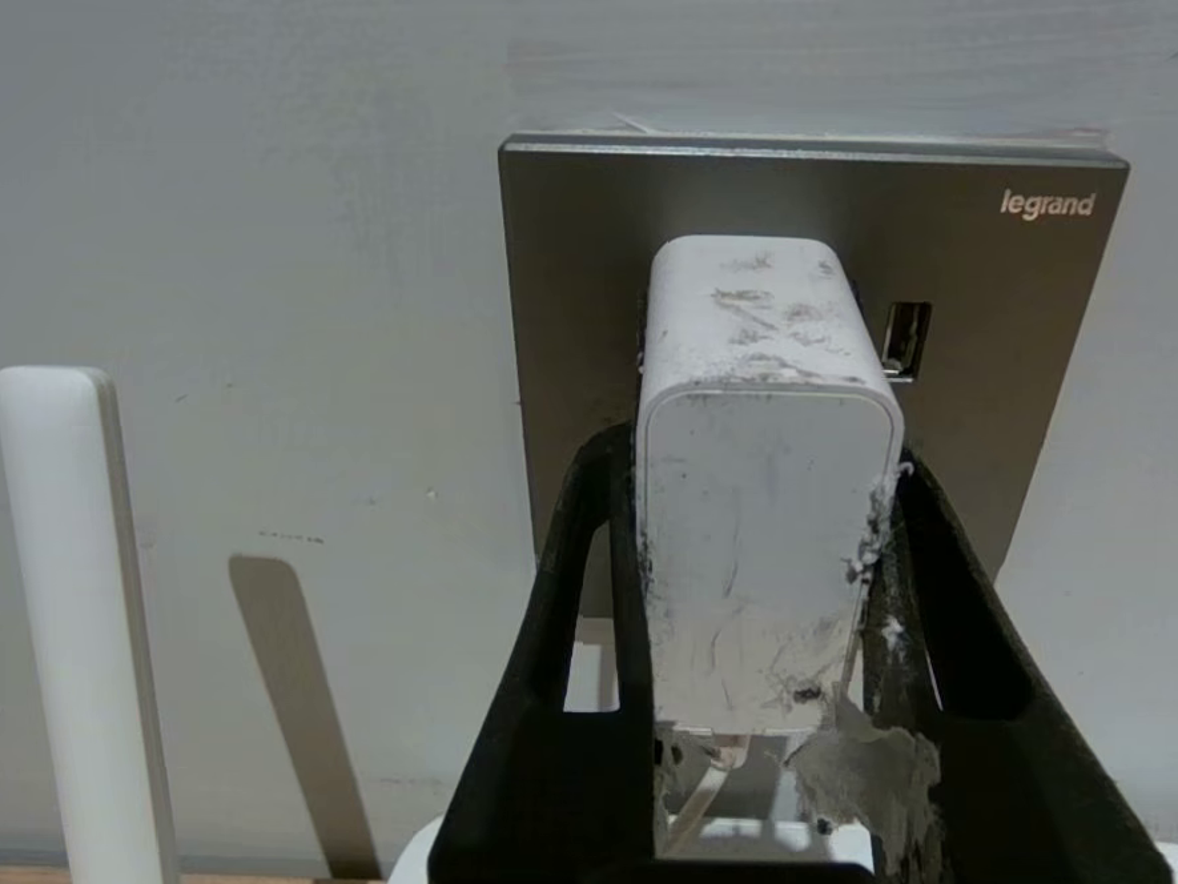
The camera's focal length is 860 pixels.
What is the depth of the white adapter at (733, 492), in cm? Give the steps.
Physical size ~ 3.0 cm
Edges: (635, 492), (895, 492)
Apparent size = 895 - 635 = 260 px
Distance from the camera = focal length * physical size / apparent size = 860 * 3.0 / 260 = 9.9 cm
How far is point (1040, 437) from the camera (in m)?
0.14
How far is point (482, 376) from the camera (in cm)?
15.2
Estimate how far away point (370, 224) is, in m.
0.14
